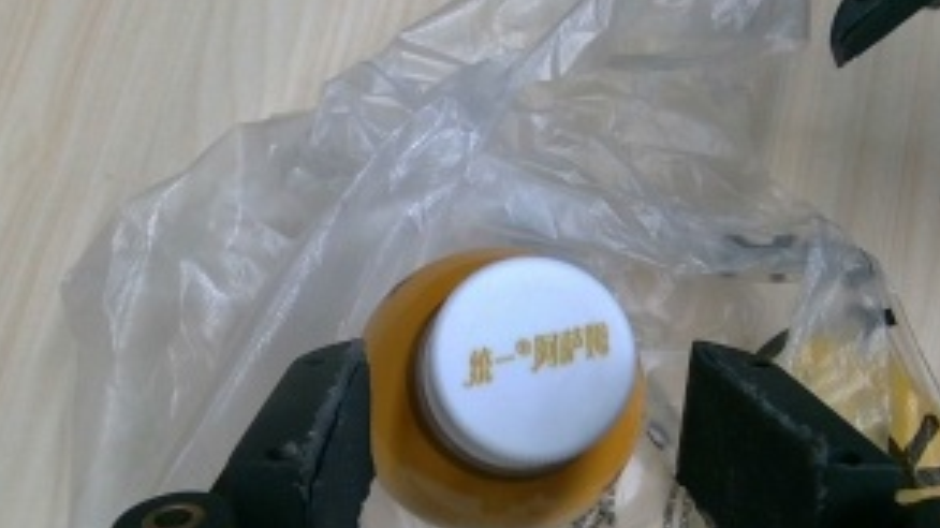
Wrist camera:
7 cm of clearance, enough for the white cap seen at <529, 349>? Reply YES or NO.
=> YES
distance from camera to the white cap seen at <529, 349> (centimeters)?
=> about 8.4 cm
